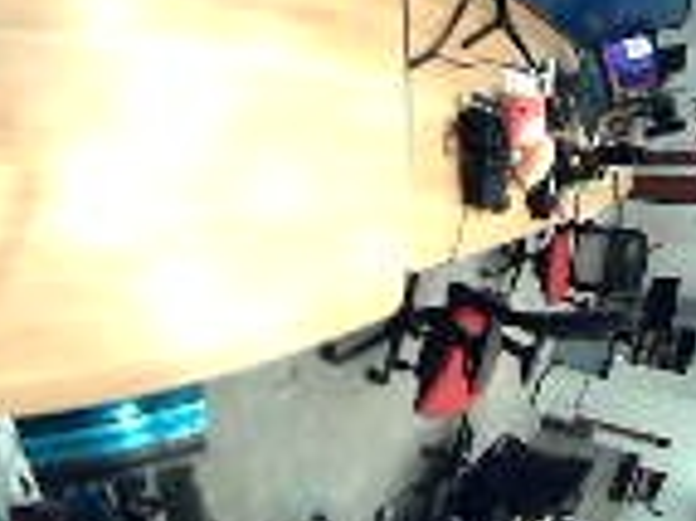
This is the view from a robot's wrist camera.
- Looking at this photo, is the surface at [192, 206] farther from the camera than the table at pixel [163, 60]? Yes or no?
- Yes
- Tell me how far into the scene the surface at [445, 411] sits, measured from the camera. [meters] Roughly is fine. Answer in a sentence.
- Relative to the camera, the surface at [445, 411] sits at a depth of 1.26 m.
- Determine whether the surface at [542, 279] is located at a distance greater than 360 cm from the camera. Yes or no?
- No
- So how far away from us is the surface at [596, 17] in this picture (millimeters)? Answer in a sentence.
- The camera is separated from the surface at [596, 17] by 660 mm.
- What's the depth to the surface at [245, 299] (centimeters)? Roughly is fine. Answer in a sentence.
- The distance between the lens and the surface at [245, 299] is 37 cm.
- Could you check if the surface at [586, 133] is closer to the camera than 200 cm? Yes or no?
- Yes
